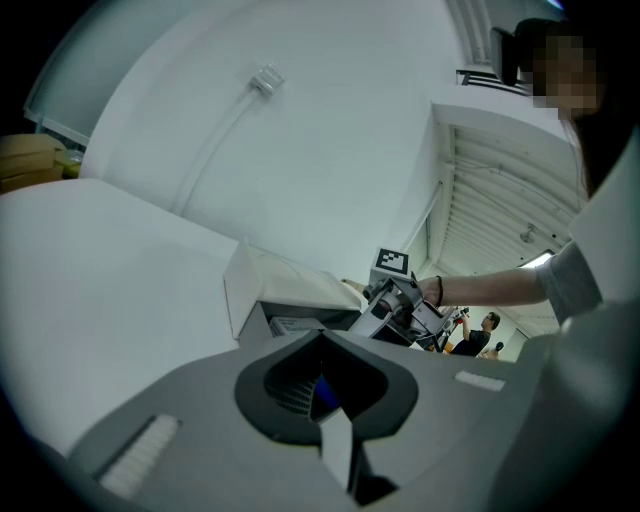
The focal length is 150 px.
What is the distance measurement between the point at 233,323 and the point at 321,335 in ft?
0.438

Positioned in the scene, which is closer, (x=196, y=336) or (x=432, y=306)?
(x=196, y=336)

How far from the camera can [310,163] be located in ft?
1.809

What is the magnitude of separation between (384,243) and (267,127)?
1258 mm

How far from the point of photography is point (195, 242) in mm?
280

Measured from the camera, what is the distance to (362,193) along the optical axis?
818 millimetres

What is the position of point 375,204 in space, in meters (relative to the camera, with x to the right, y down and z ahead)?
(0.369, -0.344, 0.947)

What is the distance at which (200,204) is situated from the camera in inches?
15.47

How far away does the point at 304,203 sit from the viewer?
0.634 m

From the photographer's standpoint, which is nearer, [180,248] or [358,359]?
[358,359]

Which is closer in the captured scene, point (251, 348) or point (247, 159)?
point (251, 348)

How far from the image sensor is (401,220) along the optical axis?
1.343 m

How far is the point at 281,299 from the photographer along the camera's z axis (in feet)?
0.549

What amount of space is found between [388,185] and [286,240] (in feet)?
2.599

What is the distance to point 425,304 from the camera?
21.3 cm

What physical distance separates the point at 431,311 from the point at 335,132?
705 millimetres

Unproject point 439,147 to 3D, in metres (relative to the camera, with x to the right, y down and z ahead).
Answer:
(1.274, -1.160, 1.148)
